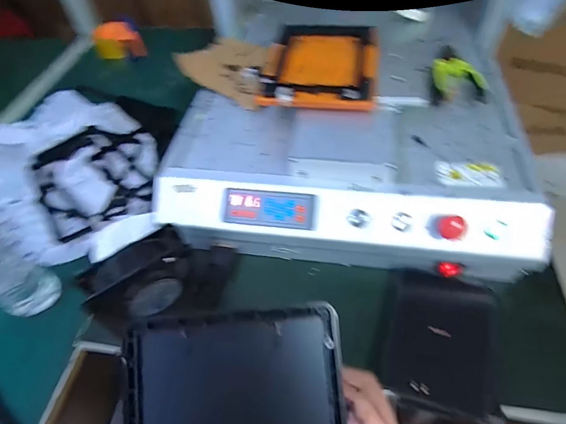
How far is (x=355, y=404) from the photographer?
8.05 inches

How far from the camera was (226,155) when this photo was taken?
0.472 metres

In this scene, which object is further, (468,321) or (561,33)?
(561,33)

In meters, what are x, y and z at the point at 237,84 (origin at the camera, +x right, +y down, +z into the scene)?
(-0.071, -0.199, 0.554)

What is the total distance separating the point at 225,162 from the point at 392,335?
292 millimetres

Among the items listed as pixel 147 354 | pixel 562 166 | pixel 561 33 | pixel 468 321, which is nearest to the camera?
pixel 147 354

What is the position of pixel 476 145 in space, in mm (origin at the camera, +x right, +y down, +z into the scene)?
(248, -85, 455)

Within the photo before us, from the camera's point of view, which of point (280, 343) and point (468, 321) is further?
point (468, 321)

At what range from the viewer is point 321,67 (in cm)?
49.6

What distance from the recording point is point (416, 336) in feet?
1.317

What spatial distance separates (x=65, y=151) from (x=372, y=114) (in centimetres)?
50.3

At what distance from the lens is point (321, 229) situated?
1.388 feet

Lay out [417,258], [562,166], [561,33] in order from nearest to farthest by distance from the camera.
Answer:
[417,258]
[561,33]
[562,166]

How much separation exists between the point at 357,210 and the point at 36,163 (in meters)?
0.523

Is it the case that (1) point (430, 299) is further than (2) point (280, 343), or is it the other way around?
(1) point (430, 299)

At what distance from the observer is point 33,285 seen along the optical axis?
0.505 m

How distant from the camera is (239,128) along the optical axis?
19.64 inches

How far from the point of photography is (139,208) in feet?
1.809

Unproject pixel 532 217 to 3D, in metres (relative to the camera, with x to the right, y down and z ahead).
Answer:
(0.272, 0.006, 0.387)

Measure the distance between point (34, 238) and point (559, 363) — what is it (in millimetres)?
739

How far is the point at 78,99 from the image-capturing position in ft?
2.066

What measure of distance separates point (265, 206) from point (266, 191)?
0.063 feet

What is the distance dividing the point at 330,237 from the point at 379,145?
12.5cm
